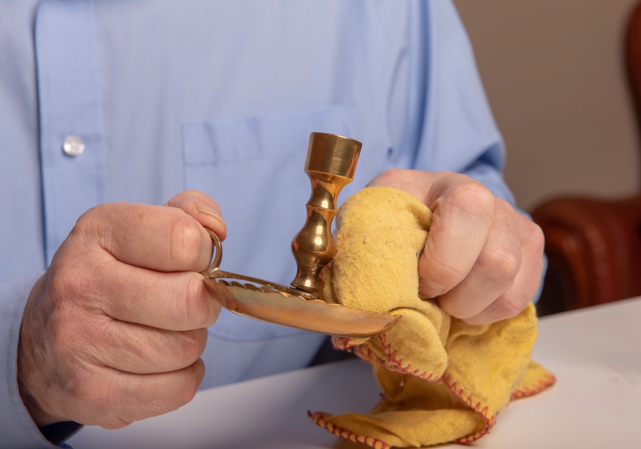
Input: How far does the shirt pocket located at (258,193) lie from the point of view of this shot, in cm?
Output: 50.0 cm
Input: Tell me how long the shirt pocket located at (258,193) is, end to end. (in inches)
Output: 5.4 in
